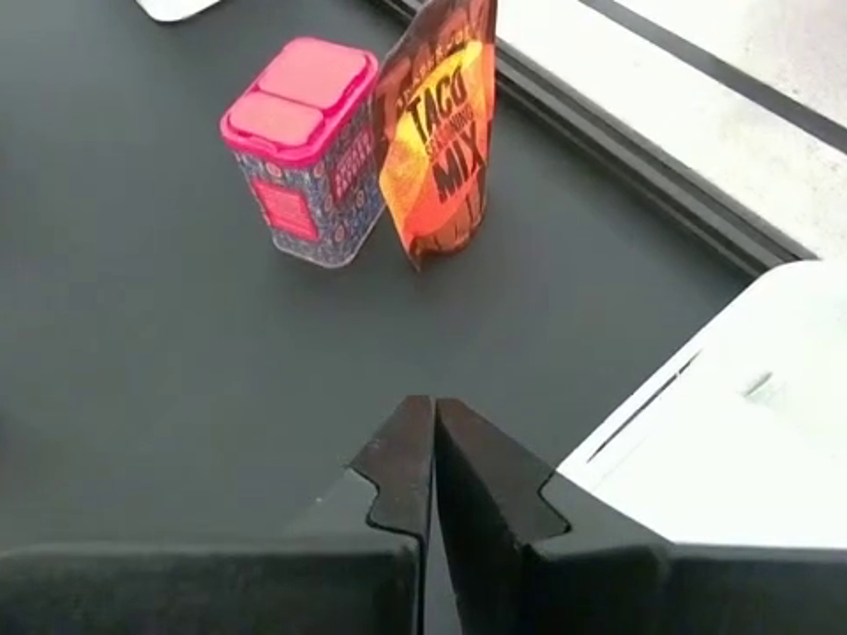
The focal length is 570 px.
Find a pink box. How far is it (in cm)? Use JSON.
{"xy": [295, 126], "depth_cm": 22.7}
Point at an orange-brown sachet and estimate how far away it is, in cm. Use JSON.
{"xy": [433, 103], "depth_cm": 22.6}
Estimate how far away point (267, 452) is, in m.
0.249
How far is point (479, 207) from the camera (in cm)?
28.0
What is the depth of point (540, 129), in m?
0.318
